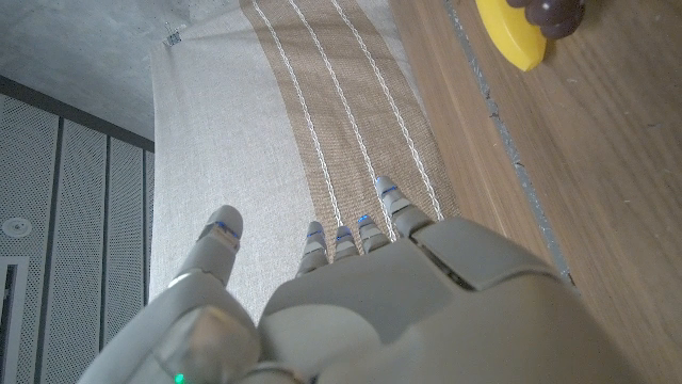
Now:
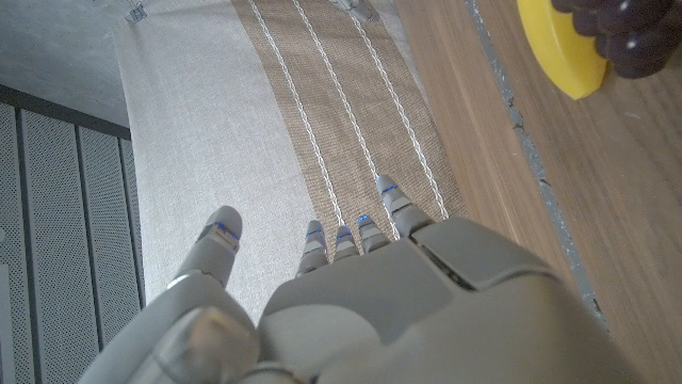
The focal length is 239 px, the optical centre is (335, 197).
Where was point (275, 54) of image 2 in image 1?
[288, 72]
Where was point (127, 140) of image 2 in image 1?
[151, 151]
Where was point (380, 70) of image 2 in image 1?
[383, 86]
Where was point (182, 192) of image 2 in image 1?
[194, 192]
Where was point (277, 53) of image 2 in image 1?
[290, 71]
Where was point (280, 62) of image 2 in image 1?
[293, 79]
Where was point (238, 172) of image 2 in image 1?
[246, 174]
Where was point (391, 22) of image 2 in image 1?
[394, 45]
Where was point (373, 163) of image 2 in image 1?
[373, 169]
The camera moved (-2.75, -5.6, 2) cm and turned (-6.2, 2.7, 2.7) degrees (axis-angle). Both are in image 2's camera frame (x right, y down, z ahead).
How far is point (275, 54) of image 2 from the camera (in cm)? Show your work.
Match in image 1: (288, 72)
Lens distortion: small, but non-square pixels can throw off triangulation
Depth by eye ≈ 64.9 cm
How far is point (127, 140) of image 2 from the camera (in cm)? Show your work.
Match in image 1: (151, 151)
Lens distortion: small
Corrected for the turn = (151, 151) rotated by (6.2, -2.7, -2.7) degrees = (124, 131)
Disparity in y = 131 - 140 = -9 px, too small to triangulate
Depth by eye ≈ 140.0 cm
